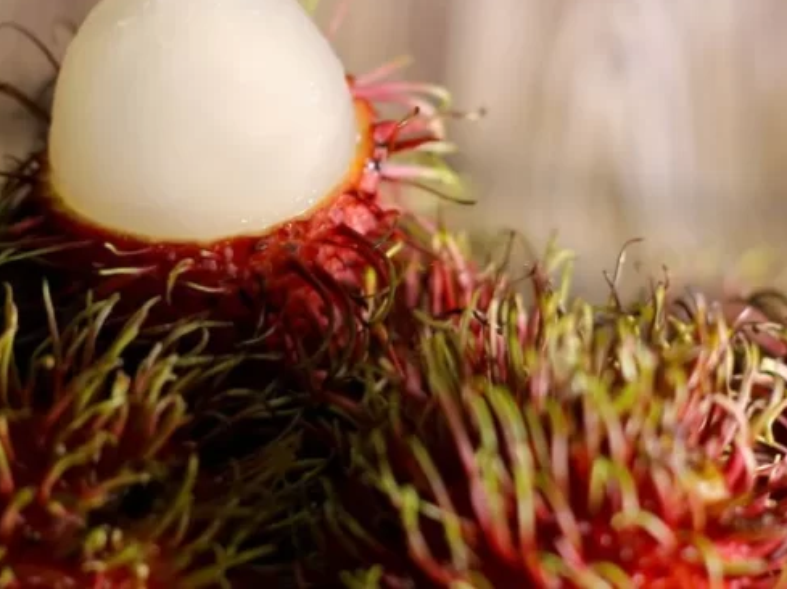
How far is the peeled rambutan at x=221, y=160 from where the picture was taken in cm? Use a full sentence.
As far as I can tell, the peeled rambutan at x=221, y=160 is 18.5 centimetres from the camera.
